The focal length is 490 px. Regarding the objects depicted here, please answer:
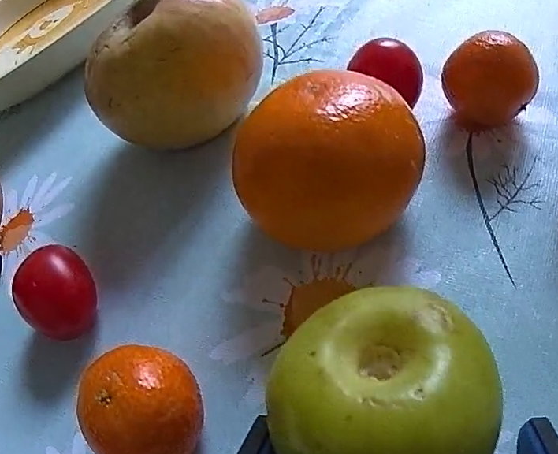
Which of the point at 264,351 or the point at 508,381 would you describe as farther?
the point at 264,351

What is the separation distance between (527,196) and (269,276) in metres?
0.09

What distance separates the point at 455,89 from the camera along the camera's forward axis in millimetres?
162

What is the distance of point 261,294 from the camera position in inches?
5.99

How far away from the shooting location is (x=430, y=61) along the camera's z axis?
0.664 ft

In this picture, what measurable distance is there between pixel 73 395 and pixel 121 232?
0.208 ft

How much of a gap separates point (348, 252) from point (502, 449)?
0.251 feet

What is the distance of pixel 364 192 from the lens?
0.13 m

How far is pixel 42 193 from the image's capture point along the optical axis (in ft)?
0.70

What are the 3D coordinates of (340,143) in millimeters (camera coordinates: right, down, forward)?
(15, -22, 123)

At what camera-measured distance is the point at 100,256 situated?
0.587ft

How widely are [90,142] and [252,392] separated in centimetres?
15.2

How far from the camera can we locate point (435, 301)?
9.1cm

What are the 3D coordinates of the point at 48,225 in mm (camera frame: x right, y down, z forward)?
(-103, -4, 198)

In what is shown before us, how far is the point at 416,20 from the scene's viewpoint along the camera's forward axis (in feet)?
0.74

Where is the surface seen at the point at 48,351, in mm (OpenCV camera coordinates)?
(-87, 41, 161)

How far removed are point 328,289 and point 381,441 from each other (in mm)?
76

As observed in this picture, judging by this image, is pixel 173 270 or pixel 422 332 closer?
pixel 422 332

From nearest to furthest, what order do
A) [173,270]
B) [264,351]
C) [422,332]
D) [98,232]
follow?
1. [422,332]
2. [264,351]
3. [173,270]
4. [98,232]

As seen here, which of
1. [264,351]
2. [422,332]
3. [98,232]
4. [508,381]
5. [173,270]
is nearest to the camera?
[422,332]

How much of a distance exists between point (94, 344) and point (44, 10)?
1.067 feet

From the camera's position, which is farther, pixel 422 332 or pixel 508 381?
pixel 508 381

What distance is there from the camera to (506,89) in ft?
0.50
